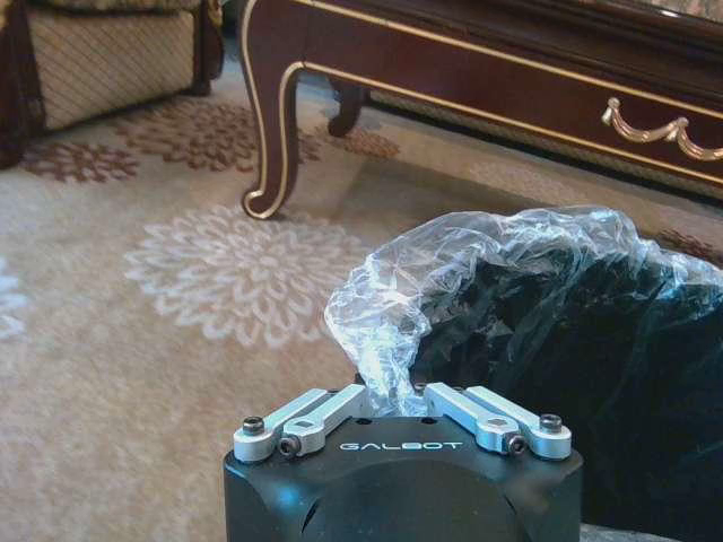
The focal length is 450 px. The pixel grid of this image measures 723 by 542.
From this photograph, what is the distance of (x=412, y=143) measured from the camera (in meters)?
1.659

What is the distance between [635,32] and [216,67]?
1302 mm

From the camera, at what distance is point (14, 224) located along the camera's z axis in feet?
2.379

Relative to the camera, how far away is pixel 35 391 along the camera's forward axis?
0.489m

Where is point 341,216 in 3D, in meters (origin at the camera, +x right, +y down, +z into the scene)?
(-0.049, -0.140, 1.020)

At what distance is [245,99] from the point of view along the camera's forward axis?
5.310 ft

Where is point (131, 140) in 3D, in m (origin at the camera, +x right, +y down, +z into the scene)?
(-0.577, -0.342, 1.101)

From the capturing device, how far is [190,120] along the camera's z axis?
132.1 centimetres

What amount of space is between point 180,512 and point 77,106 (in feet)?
3.141

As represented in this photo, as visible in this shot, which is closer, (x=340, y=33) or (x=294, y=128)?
(x=340, y=33)

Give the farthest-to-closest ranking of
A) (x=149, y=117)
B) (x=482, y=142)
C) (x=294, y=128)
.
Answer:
1. (x=482, y=142)
2. (x=149, y=117)
3. (x=294, y=128)

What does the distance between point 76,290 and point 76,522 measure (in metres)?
0.346

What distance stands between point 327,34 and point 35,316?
598mm

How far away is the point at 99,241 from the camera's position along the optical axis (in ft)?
2.432

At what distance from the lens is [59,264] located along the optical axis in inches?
26.30

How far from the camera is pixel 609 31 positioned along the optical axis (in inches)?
25.22

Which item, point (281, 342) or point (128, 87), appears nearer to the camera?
point (281, 342)
